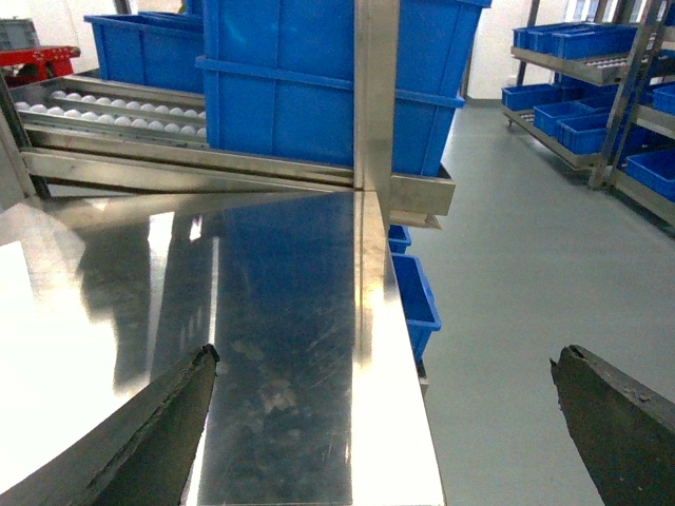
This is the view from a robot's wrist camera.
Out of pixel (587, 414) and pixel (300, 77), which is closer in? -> pixel (587, 414)
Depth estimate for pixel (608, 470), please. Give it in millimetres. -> 83 millimetres
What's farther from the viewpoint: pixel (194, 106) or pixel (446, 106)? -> pixel (194, 106)
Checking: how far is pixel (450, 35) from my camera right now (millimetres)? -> 703 millimetres
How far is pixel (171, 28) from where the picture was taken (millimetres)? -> 1102 millimetres
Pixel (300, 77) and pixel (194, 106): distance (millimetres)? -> 537 millimetres
